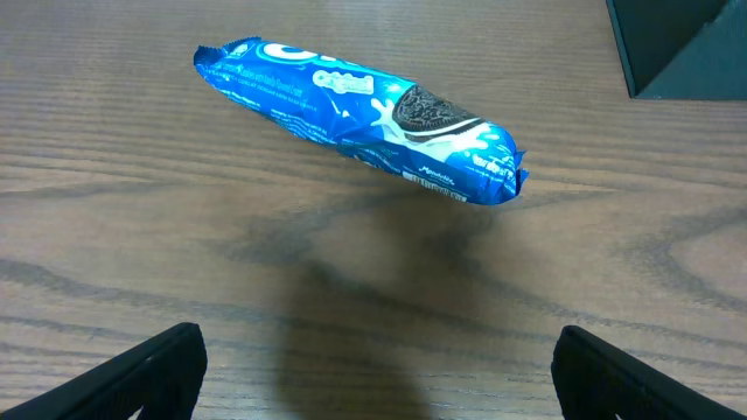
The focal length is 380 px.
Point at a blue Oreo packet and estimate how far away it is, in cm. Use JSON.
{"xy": [363, 117], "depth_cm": 19.3}
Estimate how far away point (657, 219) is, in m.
0.208
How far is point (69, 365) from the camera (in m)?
0.186
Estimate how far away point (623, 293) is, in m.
0.195
